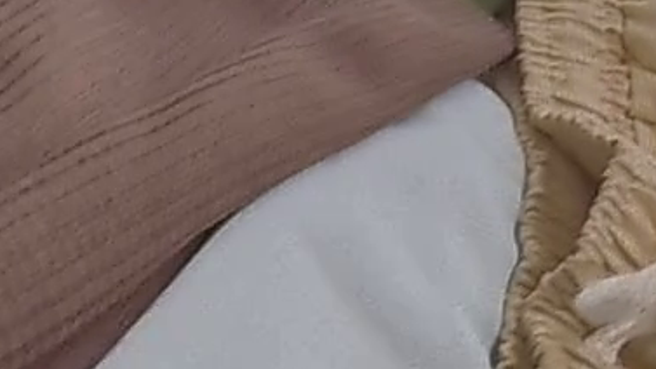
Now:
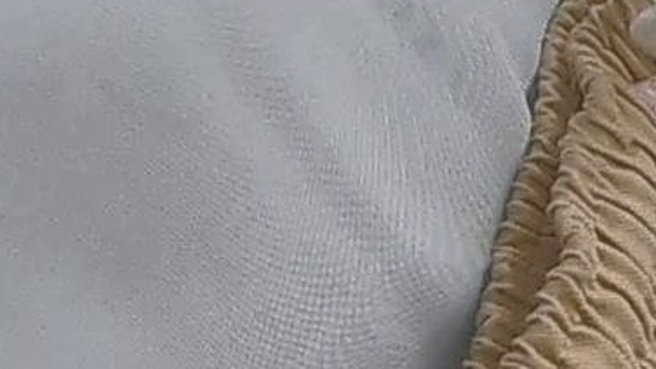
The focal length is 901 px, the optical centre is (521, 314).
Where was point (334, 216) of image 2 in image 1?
out of view
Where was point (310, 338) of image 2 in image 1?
out of view
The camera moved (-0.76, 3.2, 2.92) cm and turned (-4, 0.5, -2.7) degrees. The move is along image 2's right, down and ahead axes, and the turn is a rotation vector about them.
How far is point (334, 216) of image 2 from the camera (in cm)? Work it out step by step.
In image 1: out of view, so can't triangulate
Estimated depth ~ 10.1 cm
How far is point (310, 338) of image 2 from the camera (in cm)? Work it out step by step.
In image 1: out of view, so can't triangulate
Estimated depth ~ 9.7 cm
